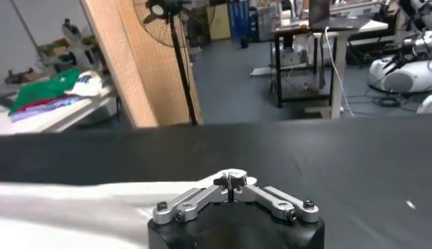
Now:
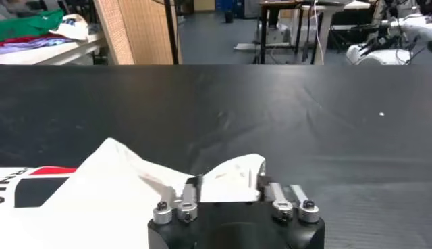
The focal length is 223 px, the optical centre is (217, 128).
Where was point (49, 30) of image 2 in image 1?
[65, 91]
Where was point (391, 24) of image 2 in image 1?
[416, 42]
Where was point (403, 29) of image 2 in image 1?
[430, 47]
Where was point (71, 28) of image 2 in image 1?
[84, 86]
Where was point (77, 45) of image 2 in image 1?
[90, 101]
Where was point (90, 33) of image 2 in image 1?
[103, 86]
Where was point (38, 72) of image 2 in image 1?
[45, 142]
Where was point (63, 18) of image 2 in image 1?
[79, 76]
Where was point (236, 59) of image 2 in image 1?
[252, 86]
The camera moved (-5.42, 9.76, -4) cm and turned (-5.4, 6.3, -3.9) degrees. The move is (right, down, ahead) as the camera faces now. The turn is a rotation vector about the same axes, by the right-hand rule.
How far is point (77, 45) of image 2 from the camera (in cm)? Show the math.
Match in image 1: (90, 101)
Lens distortion: small
With the camera's turn undone = (90, 101) rotated by (5.4, -6.3, 3.9) degrees = (56, 66)
Parallax in x = 56 − 77 = -21 px
Pixels from centre = 56 − 217 = -161 px
Depth = (focal length × move right − pixels from centre × move ahead) / parallax = (223 × (-5.42) − (-161) × (-4)) / (-21) = (-1208.66 − 644) / (-21) = -1852.66 / (-21) = 88.2 cm
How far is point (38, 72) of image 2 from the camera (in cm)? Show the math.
Match in image 1: (45, 142)
Lens distortion: small
With the camera's turn undone = (45, 142) rotated by (5.4, -6.3, 3.9) degrees = (2, 107)
Parallax in x = 2 − 38 = -36 px
Pixels from centre = 2 − 217 = -215 px
Depth = (focal length × move right − pixels from centre × move ahead) / parallax = (223 × (-5.42) − (-215) × (-4)) / (-36) = (-1208.66 − 860) / (-36) = -2068.66 / (-36) = 57.5 cm
